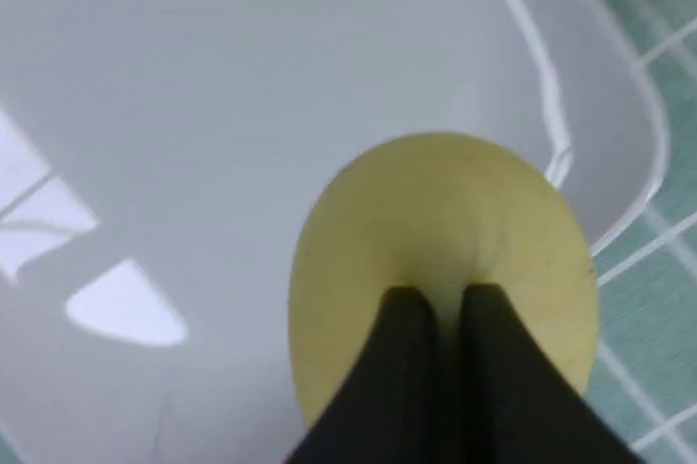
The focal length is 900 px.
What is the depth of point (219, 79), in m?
0.289
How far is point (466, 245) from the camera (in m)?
0.118
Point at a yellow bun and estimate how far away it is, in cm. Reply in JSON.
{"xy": [441, 217], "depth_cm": 12.0}
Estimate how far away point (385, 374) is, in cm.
9.1
